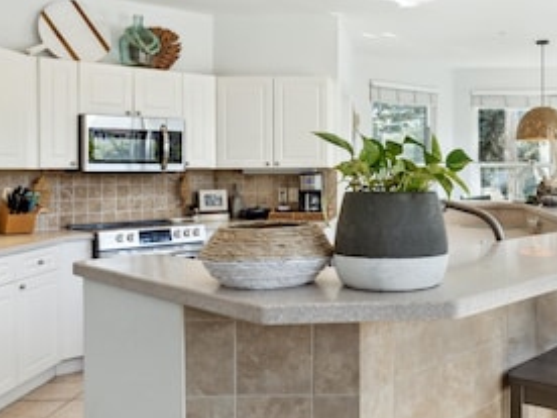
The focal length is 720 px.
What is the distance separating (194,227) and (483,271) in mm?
3858

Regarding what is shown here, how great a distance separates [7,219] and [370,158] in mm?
3978

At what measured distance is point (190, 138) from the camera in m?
5.70

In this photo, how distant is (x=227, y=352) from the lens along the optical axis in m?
1.55

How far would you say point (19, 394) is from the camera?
4484 millimetres

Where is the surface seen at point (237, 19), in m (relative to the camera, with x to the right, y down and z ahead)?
(-0.30, -1.53, 6.03)

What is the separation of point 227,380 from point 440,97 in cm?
739

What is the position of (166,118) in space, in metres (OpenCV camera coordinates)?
(-0.79, -0.66, 5.54)

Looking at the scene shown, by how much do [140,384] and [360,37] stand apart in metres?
5.63

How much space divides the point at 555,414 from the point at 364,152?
1.24 m

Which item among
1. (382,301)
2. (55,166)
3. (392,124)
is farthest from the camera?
(392,124)

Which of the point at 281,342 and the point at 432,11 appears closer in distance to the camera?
the point at 281,342

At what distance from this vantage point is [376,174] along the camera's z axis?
152cm

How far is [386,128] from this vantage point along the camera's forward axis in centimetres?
810

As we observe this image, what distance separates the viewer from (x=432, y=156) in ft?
5.03

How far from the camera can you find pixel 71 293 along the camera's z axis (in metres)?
4.82

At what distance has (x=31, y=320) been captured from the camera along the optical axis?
446cm

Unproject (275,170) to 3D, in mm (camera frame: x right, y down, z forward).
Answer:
(-2, -312, 6020)

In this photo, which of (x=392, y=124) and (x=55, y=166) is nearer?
(x=55, y=166)

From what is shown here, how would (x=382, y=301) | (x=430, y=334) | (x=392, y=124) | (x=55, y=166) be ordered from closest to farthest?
1. (x=382, y=301)
2. (x=430, y=334)
3. (x=55, y=166)
4. (x=392, y=124)

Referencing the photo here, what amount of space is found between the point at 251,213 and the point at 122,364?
4.13 m

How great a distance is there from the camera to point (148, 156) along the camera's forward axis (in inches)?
214

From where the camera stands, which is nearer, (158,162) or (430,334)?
(430,334)
